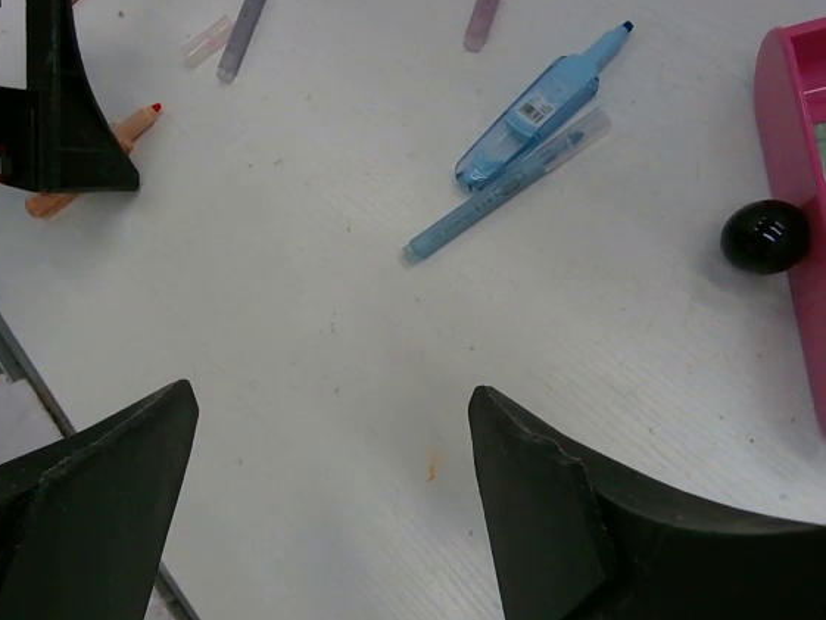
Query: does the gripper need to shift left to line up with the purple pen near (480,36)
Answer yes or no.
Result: no
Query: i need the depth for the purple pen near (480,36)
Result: 0.317 m
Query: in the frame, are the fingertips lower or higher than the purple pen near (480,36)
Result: lower
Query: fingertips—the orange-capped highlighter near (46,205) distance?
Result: 0.333 m
